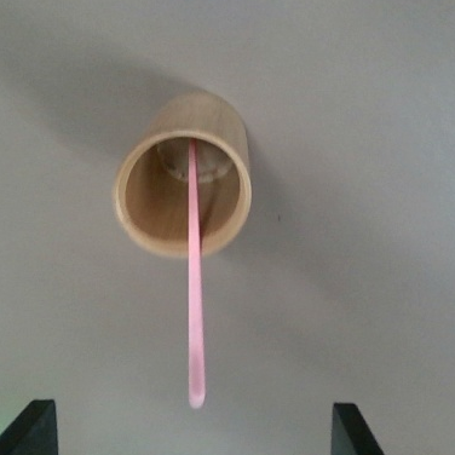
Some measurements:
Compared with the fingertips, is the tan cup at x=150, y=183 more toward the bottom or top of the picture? top
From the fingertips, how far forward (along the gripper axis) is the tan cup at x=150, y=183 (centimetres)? 18.2
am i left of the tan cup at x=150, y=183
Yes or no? no
